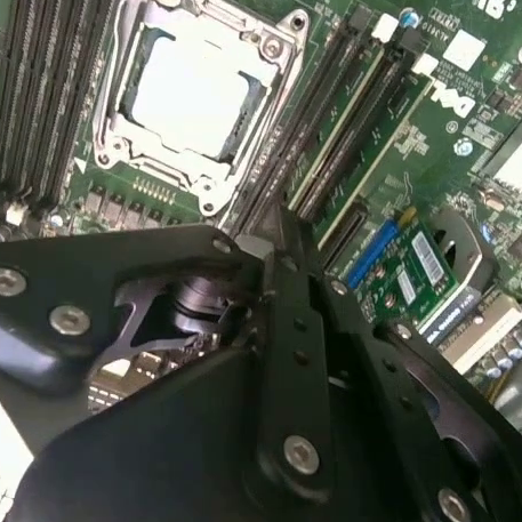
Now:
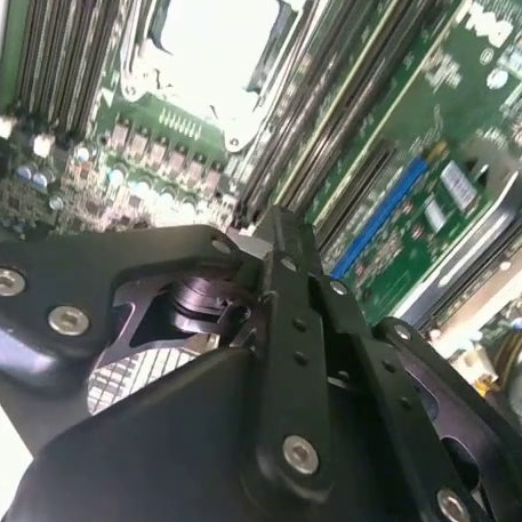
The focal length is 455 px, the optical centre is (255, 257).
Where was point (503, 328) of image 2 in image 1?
[479, 376]
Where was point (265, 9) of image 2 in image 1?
[235, 86]
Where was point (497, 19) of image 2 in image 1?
[460, 95]
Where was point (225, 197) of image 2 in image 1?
hidden
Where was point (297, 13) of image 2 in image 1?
[267, 88]
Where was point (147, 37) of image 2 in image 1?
[119, 110]
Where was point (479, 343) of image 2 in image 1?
hidden
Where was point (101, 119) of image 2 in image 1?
[74, 186]
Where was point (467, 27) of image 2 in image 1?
[433, 99]
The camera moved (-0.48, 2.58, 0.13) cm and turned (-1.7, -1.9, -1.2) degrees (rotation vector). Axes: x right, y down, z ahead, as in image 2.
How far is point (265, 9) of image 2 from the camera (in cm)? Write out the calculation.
Same point in image 1: (235, 86)
Lens distortion: small
Corrected for the turn = (235, 86) rotated by (1.7, 1.9, 1.2) degrees = (254, 70)
Shift in y = 70 - 9 = 61 px
Pixels from centre = 70 - 257 = -187 px
Depth = (focal length * move down - pixels from centre * move ahead) / shift = (455 * 2.58 - (-187) * 0.13) / 61 = (1173.9 - (-24.31)) / 61 = 1198.21 / 61 = 19.6 cm
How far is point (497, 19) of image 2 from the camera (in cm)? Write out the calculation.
Same point in image 1: (460, 95)
Lens distortion: small
Corrected for the turn = (460, 95) rotated by (1.7, 1.9, 1.2) degrees = (484, 82)
Shift in y = 82 - 19 = 63 px
Pixels from centre = 82 - 257 = -175 px
Depth = (focal length * move down - pixels from centre * move ahead) / shift = (455 * 2.58 - (-175) * 0.13) / 63 = (1173.9 - (-22.75)) / 63 = 1196.65 / 63 = 19.0 cm
